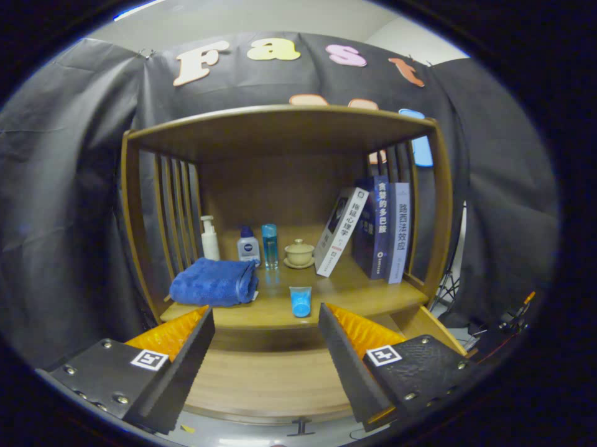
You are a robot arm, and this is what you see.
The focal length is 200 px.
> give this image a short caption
Gripper facing a wooden shelf of household items
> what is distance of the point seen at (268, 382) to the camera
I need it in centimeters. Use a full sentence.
Judging by eye, the point seen at (268, 382) is 25.7 centimeters from the camera.
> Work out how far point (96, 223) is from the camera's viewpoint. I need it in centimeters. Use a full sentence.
Point (96, 223) sits 42.2 centimeters from the camera.
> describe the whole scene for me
A two-jaw gripper with orange pads faces a wooden shelf unit holding a blue towel, several bottles, a lidded cup, a small blue tube and some books. Dark fabric hangs behind it, with colorful letters stuck on above the shelf.
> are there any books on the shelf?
Yes, on the right side.
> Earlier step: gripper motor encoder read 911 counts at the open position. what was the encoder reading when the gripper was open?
It read 911 counts at the open position.
